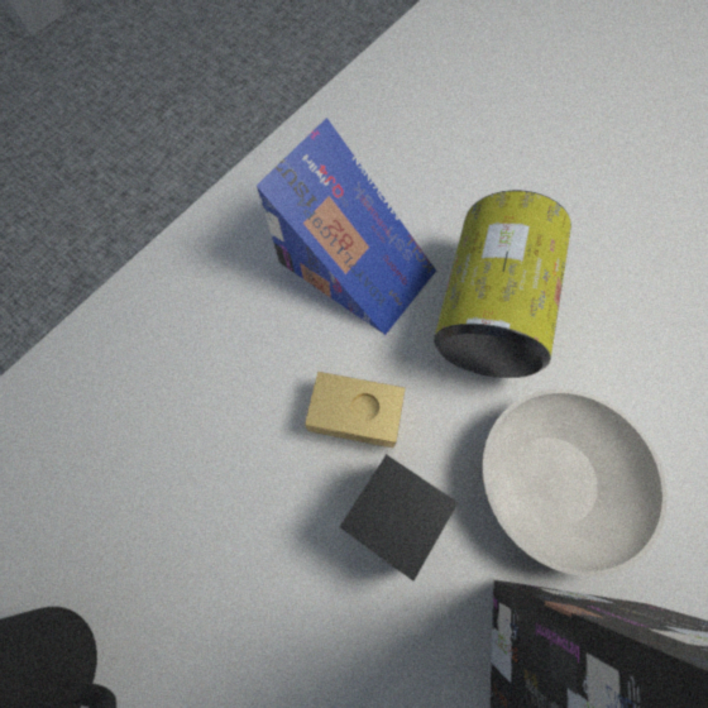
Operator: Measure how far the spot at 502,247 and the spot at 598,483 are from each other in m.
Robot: About 0.168 metres
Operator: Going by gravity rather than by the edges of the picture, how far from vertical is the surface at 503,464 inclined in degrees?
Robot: About 51°
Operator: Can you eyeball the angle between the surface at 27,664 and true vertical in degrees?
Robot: About 0°
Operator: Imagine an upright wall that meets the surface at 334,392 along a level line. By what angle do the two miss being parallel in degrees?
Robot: About 90°
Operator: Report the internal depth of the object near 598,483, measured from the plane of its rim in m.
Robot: About 0.028 metres
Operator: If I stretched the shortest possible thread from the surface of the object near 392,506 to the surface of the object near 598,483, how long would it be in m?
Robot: About 0.022 metres
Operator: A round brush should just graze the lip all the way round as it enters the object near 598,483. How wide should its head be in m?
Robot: About 0.104 metres
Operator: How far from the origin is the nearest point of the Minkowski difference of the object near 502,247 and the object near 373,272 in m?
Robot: About 0.022 metres
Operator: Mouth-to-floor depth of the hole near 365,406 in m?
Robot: About 0.006 metres
